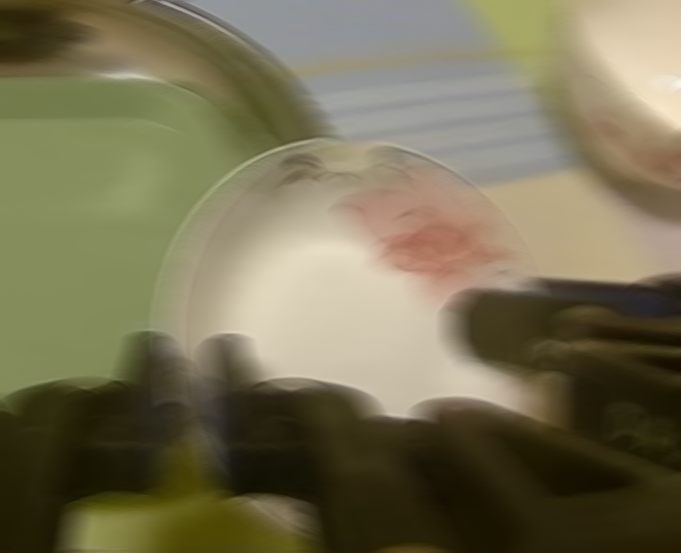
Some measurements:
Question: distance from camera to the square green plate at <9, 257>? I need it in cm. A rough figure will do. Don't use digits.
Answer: Twenty-five centimetres.

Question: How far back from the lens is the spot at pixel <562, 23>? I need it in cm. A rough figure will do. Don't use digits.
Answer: Thirty-one centimetres.

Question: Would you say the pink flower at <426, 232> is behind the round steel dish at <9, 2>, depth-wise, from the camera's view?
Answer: No.

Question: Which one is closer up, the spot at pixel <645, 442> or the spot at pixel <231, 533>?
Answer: The spot at pixel <645, 442>.

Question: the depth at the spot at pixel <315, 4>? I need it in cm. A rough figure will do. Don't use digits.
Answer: Thirty-six centimetres.

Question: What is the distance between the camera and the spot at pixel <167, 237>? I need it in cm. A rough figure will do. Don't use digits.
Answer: Twenty-seven centimetres.

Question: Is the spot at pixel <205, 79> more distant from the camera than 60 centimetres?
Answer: No.

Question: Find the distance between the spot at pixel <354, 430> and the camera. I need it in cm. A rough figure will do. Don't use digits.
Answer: Ten centimetres.

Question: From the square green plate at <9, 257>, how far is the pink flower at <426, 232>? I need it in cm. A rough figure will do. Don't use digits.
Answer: Fourteen centimetres.

